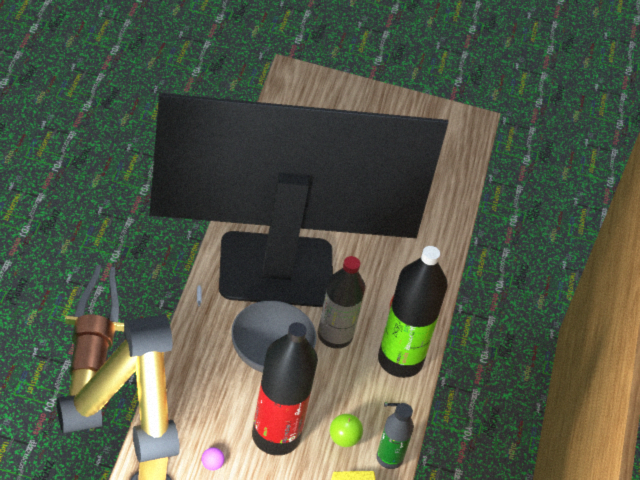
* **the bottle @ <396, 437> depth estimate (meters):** 2.77
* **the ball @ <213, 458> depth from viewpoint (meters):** 2.77
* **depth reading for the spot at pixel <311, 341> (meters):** 2.96
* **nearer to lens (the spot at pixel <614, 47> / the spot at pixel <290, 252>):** spot at pixel <290, 252>
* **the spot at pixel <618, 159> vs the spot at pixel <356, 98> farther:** spot at pixel <618, 159>
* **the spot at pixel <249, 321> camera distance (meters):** 2.98
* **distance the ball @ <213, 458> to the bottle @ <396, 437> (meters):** 0.32
